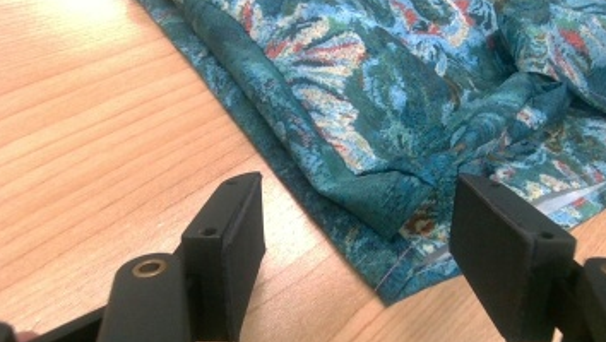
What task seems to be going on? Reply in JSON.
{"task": "handling a cloth, possibly grasping or folding it"}
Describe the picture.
Two black gripper fingers are open over a loosely folded, patterned teal cloth lying on a light wood surface.
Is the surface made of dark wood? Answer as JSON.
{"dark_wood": false, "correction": "the surface is light wood-grained"}
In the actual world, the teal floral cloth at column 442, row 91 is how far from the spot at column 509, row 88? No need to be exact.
1 inch
